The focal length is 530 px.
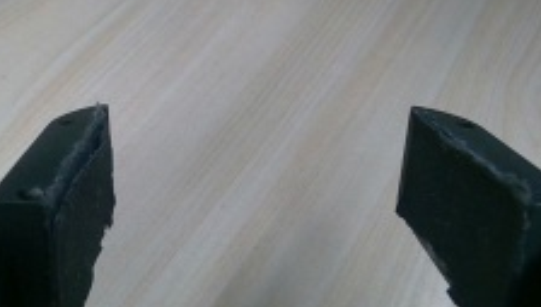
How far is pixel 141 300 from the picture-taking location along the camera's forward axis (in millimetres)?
148

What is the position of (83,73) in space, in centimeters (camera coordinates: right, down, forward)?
(-6.9, -2.9, 18.5)

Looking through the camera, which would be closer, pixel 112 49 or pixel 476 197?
pixel 476 197

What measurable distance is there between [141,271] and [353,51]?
0.367ft

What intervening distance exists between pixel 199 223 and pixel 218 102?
4.6 cm

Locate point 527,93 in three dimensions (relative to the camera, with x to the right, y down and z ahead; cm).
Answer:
(9.2, -2.2, 19.8)

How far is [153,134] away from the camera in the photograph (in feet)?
0.57

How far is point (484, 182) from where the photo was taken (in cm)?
8.4

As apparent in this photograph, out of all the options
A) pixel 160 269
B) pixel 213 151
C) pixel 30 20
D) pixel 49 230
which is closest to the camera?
pixel 49 230

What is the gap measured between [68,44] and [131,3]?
0.103ft

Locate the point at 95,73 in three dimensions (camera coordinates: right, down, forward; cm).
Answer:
(-6.5, -2.9, 18.6)

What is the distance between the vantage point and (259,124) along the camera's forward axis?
0.596 ft

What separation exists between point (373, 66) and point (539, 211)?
0.427 feet

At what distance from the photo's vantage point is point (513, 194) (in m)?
0.08

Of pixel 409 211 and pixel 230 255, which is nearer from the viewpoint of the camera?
pixel 409 211

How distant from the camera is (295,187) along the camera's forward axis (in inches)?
6.71

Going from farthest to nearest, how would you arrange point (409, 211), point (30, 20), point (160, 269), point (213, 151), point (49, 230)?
point (30, 20)
point (213, 151)
point (160, 269)
point (409, 211)
point (49, 230)

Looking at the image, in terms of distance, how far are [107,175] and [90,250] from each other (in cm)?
1.6

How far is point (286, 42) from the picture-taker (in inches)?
7.92

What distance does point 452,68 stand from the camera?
20.1cm

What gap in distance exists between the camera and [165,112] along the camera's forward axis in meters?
0.18

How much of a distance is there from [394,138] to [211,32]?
0.08 metres
